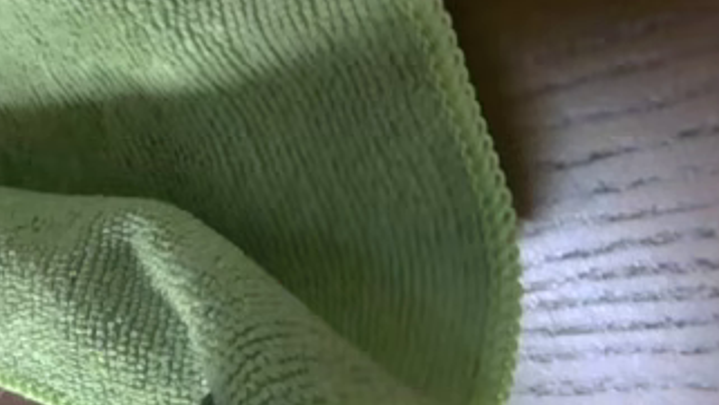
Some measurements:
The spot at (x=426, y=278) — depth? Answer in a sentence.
It's about 124 millimetres away.

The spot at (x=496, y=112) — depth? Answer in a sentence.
It's about 112 millimetres away.

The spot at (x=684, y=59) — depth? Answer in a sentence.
It's about 100 millimetres away.

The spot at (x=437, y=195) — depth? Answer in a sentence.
It's about 117 millimetres away.

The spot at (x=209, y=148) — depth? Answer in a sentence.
It's about 127 millimetres away.

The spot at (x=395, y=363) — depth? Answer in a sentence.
It's about 129 millimetres away.

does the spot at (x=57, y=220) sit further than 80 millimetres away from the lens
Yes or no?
Yes

